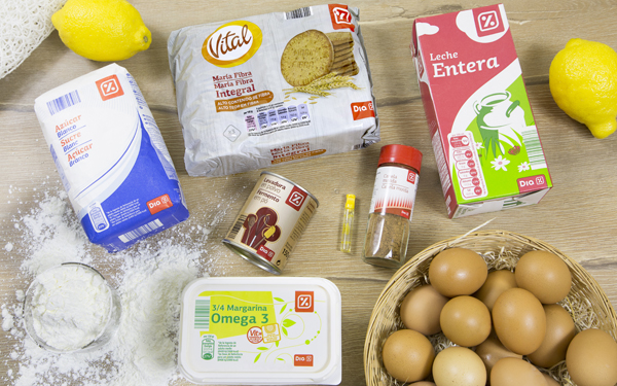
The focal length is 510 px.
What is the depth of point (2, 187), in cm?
55.0
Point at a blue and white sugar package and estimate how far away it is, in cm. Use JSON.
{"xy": [110, 159], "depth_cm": 48.3}
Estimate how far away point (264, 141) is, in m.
0.514
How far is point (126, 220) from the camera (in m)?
0.480
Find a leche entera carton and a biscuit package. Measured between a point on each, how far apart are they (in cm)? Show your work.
Leche entera carton: at (479, 111), depth ≈ 48.8 cm
Biscuit package: at (273, 89), depth ≈ 52.2 cm
Offset across the image ≈ 20.0 cm
Depth offset = 52.2 - 48.8 = 3.4 cm
Straight-line distance = √(offset across the image² + depth offset²) = √(20.0² + 3.4²) = 20.3 cm
